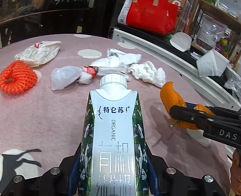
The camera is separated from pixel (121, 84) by 12.2 centimetres.
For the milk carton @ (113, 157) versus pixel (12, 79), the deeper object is pixel (12, 79).
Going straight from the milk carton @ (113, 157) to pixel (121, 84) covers 6.6 centimetres.
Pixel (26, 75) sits 19.9 centimetres from the camera.
